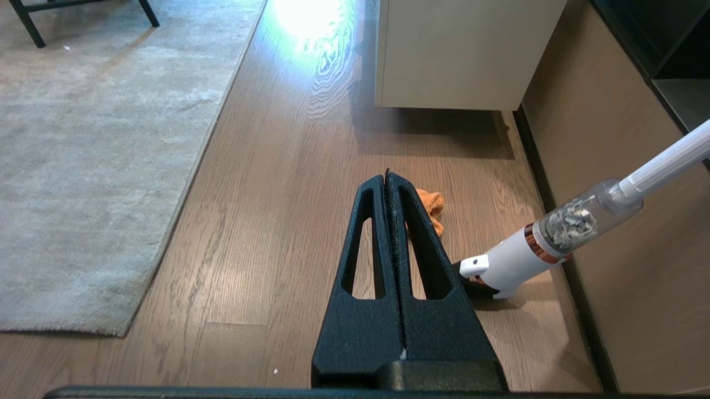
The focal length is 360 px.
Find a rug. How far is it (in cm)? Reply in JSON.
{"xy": [112, 95], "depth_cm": 115.1}
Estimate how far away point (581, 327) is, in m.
0.703
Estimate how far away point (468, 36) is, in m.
0.792
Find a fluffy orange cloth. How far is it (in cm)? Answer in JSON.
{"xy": [432, 200], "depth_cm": 82.3}
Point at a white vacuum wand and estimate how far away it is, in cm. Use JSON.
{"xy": [538, 245], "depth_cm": 57.2}
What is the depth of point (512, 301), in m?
0.743
